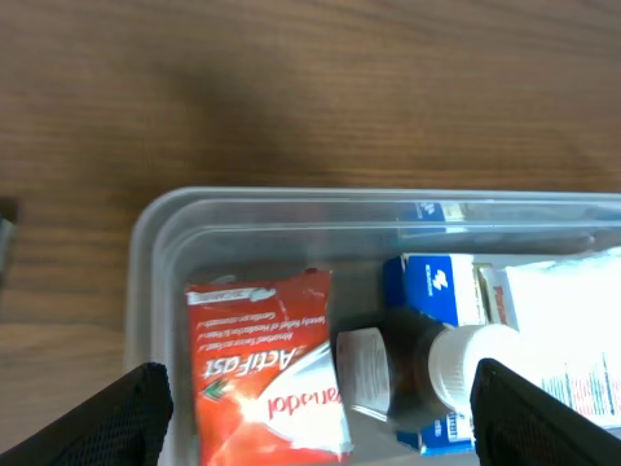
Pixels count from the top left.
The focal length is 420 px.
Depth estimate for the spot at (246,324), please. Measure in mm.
184mm
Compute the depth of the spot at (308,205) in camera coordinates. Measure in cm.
15.0cm
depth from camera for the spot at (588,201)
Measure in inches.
7.2in
